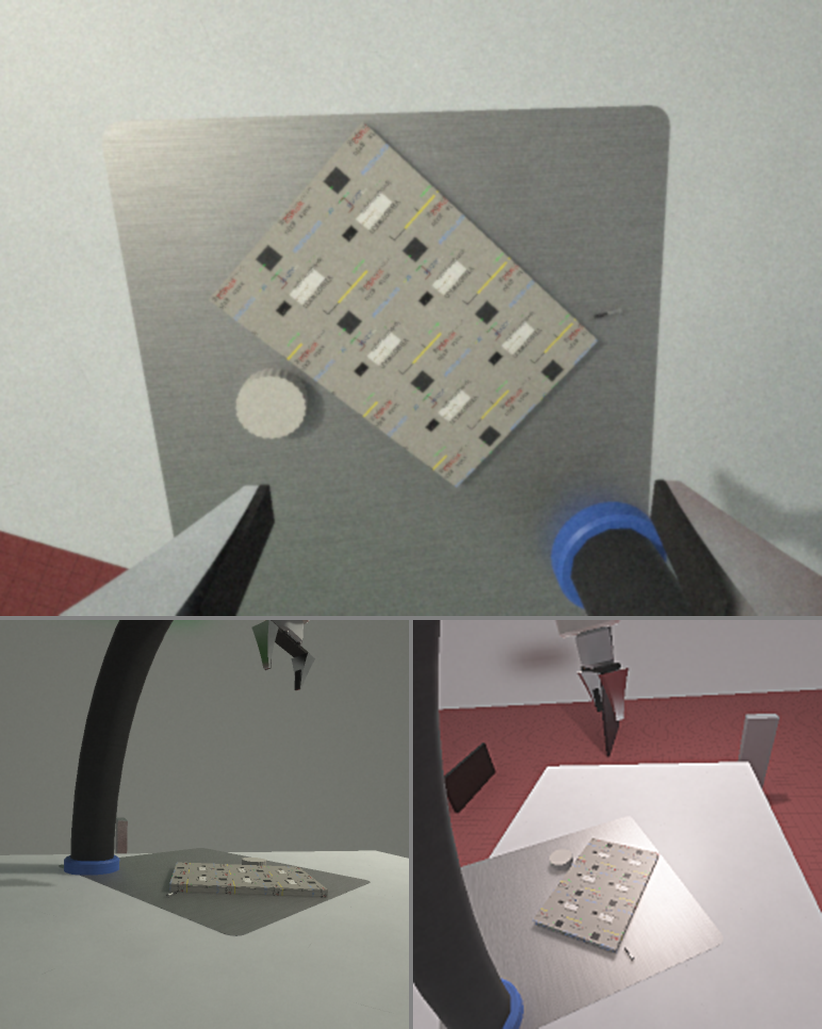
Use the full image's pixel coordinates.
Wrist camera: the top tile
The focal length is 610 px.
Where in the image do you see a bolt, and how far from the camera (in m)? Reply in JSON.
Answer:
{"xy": [608, 314], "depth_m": 0.426}

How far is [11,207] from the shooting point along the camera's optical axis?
0.390 meters

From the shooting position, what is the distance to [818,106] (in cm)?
40.1

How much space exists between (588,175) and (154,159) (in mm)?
279

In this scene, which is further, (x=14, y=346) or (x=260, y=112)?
(x=14, y=346)

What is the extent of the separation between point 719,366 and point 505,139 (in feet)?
0.784

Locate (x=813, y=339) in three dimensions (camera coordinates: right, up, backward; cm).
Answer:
(31.2, -2.4, -44.7)

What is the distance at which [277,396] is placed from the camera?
1.362 ft

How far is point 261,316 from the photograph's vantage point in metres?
0.404

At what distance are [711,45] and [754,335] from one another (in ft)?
0.697

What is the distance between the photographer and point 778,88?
39.6cm

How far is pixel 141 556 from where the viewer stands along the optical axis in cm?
45.7

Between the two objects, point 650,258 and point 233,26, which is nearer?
point 233,26

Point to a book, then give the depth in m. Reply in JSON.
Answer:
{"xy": [404, 310], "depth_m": 0.409}

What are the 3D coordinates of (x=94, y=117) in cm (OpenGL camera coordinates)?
(-18.8, 11.4, -37.9)

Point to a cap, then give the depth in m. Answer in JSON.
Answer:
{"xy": [271, 404], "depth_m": 0.416}

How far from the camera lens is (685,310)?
43.4 centimetres

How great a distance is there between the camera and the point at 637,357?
1.446 feet

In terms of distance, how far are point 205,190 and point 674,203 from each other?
0.315m
